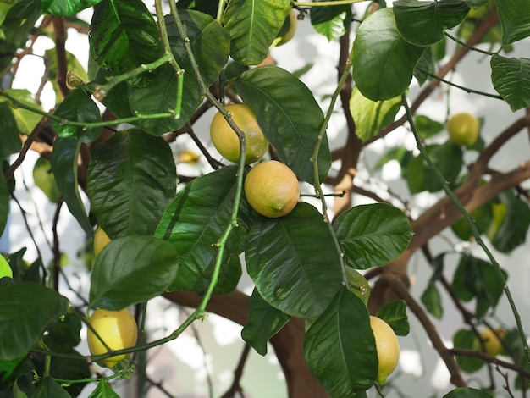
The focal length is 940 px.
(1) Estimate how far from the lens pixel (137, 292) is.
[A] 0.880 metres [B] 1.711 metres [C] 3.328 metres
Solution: A
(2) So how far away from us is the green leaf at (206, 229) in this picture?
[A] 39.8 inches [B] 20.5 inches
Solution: A
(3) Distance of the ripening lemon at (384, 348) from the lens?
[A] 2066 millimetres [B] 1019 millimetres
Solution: B
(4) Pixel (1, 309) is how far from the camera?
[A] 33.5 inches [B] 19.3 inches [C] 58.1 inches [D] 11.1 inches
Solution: A
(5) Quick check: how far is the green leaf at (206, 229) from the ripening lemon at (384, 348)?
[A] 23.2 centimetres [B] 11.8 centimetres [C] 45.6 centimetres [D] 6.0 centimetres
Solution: A
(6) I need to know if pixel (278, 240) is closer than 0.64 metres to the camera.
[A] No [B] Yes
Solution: A
